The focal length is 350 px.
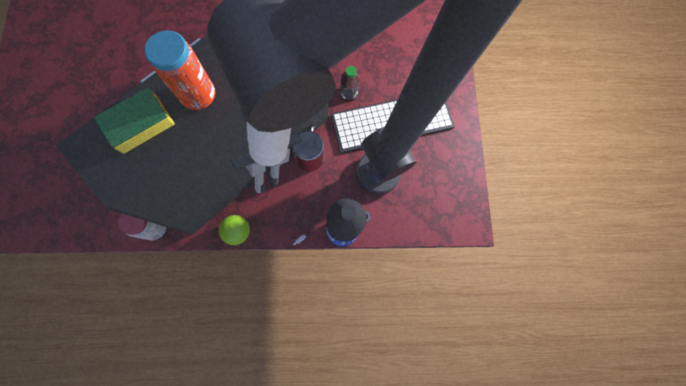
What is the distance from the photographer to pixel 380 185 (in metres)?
0.982

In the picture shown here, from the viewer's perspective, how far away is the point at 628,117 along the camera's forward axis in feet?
6.616

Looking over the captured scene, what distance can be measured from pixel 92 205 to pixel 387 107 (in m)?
0.901

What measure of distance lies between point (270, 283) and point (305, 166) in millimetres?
937

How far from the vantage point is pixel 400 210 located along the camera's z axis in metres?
1.004

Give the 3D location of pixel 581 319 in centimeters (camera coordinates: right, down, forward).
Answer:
(118.4, 63.0, 173.8)

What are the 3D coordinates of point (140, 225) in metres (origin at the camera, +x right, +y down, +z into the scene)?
(-0.501, 0.081, 0.842)

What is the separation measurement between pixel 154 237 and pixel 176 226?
0.139m

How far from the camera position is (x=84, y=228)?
94.8cm

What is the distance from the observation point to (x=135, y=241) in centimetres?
94.6

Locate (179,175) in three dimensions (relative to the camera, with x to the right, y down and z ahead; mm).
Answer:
(-322, -34, 673)

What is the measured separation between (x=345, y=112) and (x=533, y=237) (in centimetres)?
134.3

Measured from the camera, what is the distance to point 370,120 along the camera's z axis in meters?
1.048

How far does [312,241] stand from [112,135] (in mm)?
548

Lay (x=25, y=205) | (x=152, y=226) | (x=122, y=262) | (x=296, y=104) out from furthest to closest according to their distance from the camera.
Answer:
(x=122, y=262), (x=25, y=205), (x=152, y=226), (x=296, y=104)

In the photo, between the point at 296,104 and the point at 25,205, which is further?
the point at 25,205

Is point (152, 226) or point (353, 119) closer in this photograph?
point (152, 226)

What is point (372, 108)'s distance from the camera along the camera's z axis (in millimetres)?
1057

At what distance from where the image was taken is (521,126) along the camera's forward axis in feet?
6.473

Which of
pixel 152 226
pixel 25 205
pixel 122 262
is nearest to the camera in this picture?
pixel 152 226

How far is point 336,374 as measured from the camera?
162.3cm

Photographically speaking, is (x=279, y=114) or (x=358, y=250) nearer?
(x=279, y=114)

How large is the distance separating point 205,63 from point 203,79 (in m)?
0.101
